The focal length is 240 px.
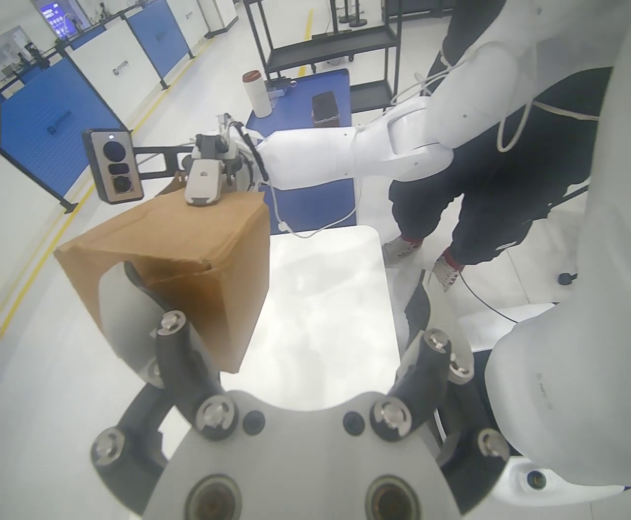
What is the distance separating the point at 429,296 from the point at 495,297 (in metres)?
1.405

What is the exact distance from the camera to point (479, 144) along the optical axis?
51.2cm

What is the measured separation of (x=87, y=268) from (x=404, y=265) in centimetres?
141.6

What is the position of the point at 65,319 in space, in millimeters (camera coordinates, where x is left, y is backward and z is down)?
(1855, -1690, 461)

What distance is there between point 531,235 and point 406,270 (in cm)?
75.2

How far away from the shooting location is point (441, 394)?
0.226 feet

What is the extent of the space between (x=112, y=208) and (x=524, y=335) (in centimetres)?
309.5

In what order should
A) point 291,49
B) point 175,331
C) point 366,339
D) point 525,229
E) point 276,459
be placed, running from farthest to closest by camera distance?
1. point 291,49
2. point 525,229
3. point 366,339
4. point 175,331
5. point 276,459

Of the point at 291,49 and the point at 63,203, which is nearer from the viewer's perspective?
the point at 291,49

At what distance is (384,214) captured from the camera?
5.212 feet

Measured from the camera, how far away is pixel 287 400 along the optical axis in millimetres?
517

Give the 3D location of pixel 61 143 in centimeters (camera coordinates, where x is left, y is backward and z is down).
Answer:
(272.5, -238.8, -129.3)

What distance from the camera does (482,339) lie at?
792mm

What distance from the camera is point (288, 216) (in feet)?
2.902

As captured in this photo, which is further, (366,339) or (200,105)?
(200,105)

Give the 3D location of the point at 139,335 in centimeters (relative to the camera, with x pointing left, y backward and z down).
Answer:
(6.0, -8.2, 2.7)

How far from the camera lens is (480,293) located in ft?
3.900

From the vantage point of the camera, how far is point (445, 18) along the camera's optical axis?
3216mm

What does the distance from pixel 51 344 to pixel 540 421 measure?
2.597 m

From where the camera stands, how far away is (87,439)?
1200mm

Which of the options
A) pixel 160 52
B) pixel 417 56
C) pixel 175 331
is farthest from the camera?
pixel 160 52

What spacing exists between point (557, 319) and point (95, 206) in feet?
11.163

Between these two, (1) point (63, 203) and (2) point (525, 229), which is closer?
(2) point (525, 229)
